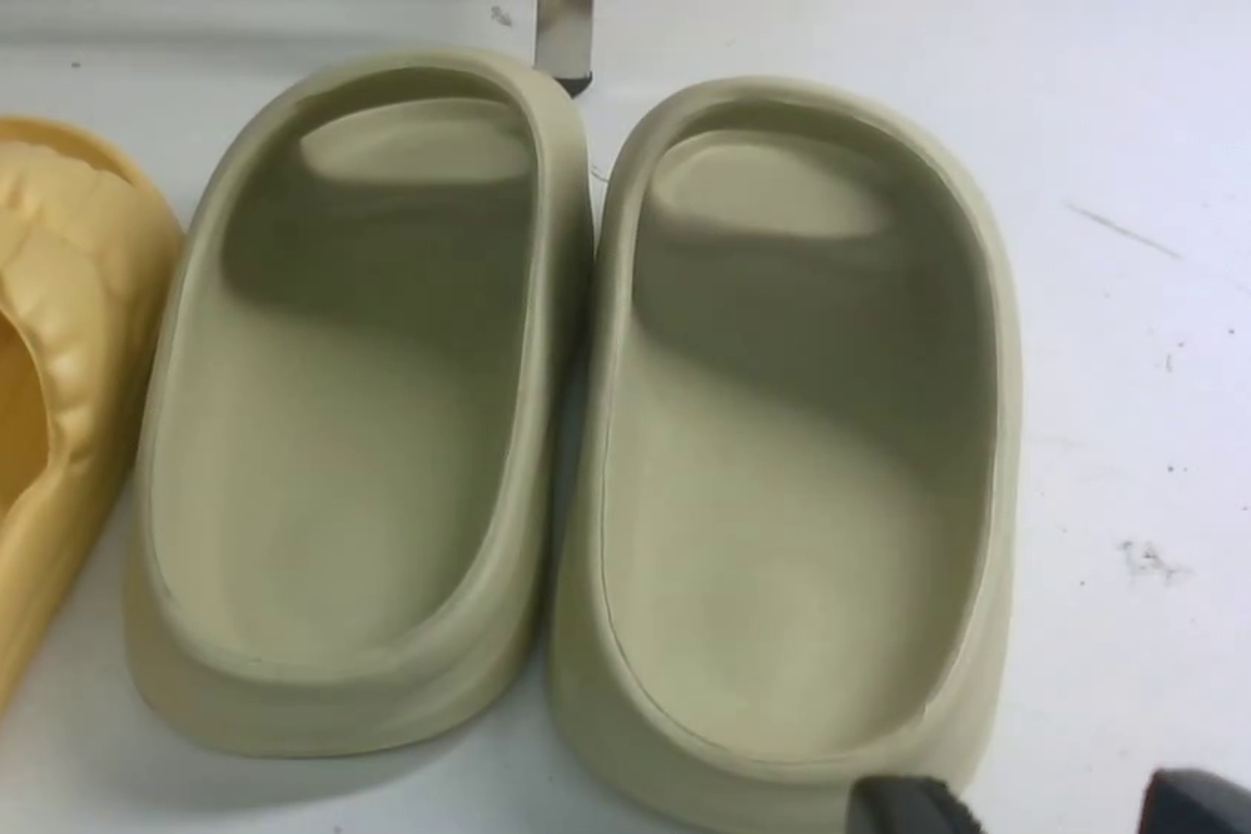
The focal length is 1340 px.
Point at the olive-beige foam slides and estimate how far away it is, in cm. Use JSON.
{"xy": [355, 477], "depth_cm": 31.7}
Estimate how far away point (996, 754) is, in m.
0.283
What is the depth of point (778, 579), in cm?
29.2
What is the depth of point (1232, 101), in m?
0.461
